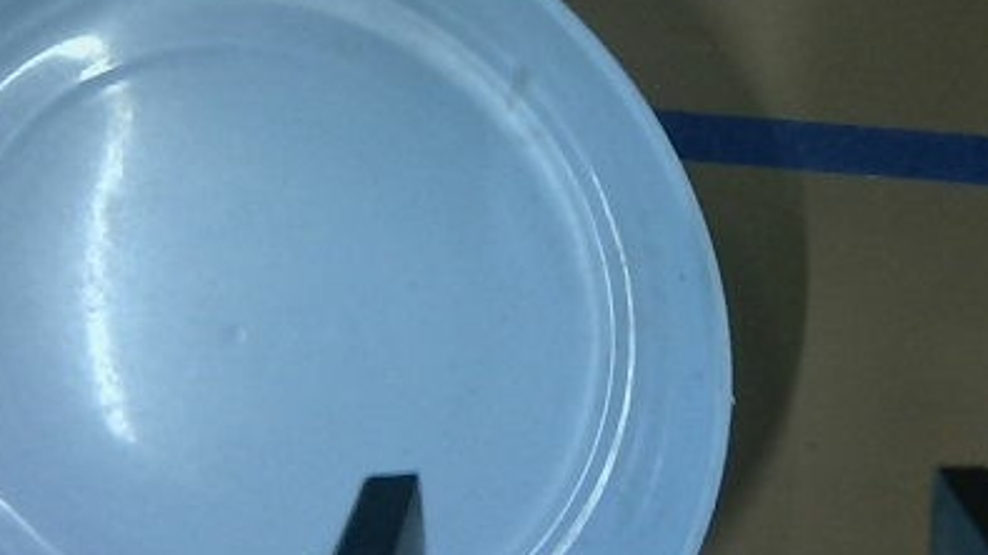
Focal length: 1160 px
[request] Estimate the camera's range to the blue plate at (208, 283).
[reply] 238mm
[request] right of the claw: the blue plate at (208, 283)? True or false?
[reply] False
[request] Gripper vs the blue plate at (208, 283) in the camera picture: move up or move down to point straight at it?
[reply] Up
